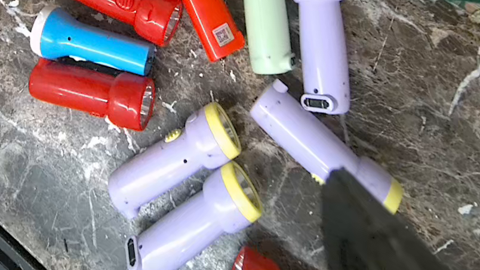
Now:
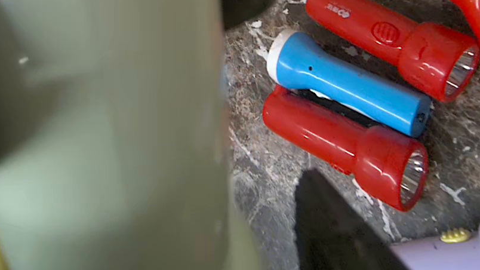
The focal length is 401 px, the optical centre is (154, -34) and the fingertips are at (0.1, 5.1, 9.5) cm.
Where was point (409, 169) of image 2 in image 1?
[144, 99]
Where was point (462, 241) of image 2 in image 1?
[177, 137]
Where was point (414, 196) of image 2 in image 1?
[147, 117]
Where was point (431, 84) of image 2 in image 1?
[155, 35]
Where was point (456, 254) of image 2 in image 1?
[174, 147]
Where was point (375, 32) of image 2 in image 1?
[118, 1]
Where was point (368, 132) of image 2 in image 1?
[116, 79]
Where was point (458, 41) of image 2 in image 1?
[170, 1]
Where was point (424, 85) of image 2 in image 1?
[150, 36]
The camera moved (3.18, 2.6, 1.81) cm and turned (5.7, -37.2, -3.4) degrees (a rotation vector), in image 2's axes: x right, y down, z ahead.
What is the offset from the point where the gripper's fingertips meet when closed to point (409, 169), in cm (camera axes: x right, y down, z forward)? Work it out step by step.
Same point in image 1: (144, 99)
Lens distortion: small
Corrected for the turn = (144, 99) rotated by (-5.7, 37.2, 3.4) degrees = (437, 191)
Disparity in x = 437 - 409 = 28 px
Pixels from centre = 437 - 154 = 283 px
Depth = (focal length × move right - pixels from centre × move ahead) / disparity = (401 × 3.18 - 283 × 1.81) / 28 = (1275.18 - 512.23) / 28 = 762.95 / 28 = 27.2 cm
Right of the camera ≈ 17.3 cm
Down from the camera ≈ 12.8 cm
Offset = (right, down, depth) - fingertips = (17.3, 12.8, 27.2) - (0.1, 5.1, 9.5) = (17.2, 7.7, 17.7) cm
Is that point where the fingertips would close? no
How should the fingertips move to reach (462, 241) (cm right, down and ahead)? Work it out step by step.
Same point in image 1: (177, 137)
Lens distortion: small
Corrected for the turn = (177, 137) rotated by (-5.7, 37.2, 3.4) degrees = (491, 262)
Disparity in x = 491 - 462 = 29 px
Pixels from centre = 491 - 154 = 337 px
Depth = (focal length × move right - pixels from centre × move ahead) / disparity = (401 × 3.18 - 337 × 1.81) / 29 = (1275.18 - 609.97) / 29 = 665.21 / 29 = 22.9 cm
Right of the camera ≈ 17.6 cm
Down from the camera ≈ 14.7 cm
Offset = (right, down, depth) - fingertips = (17.6, 14.7, 22.9) - (0.1, 5.1, 9.5) = (17.5, 9.6, 13.4) cm
Is that point where the fingertips would close? no
